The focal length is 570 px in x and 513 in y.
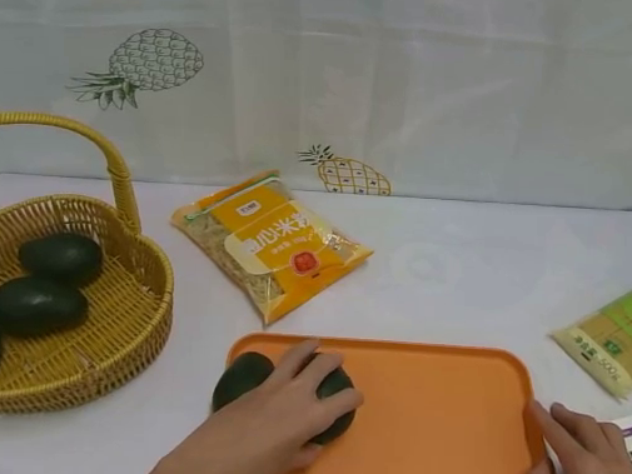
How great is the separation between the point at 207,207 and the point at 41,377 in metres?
0.269

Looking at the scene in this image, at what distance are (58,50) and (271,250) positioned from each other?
31.8 centimetres

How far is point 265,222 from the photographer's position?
26.27 inches

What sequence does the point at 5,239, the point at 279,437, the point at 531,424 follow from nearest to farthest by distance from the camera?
the point at 279,437 < the point at 531,424 < the point at 5,239

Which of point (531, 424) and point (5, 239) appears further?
point (5, 239)

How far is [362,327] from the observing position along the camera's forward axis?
0.606 m

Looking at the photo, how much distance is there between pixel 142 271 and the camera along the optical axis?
639 mm

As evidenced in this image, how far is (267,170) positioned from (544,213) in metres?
0.377

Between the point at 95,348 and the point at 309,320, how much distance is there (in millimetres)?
219

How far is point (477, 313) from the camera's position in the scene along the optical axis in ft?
2.062

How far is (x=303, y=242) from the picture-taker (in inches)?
25.69

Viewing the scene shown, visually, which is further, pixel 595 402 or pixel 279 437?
pixel 595 402

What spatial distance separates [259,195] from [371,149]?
153 millimetres

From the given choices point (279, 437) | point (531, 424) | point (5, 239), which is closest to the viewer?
point (279, 437)

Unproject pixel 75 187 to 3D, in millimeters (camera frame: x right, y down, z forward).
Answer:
(-310, -72, 735)

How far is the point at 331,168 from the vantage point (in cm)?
72.9

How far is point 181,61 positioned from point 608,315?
540mm

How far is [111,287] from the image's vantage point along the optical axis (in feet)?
2.137

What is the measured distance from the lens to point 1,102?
623mm

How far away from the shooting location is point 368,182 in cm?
75.0

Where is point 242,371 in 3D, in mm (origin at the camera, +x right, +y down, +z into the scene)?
(-69, 139, 552)

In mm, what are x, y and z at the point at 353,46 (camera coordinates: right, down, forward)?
(36, -206, 538)
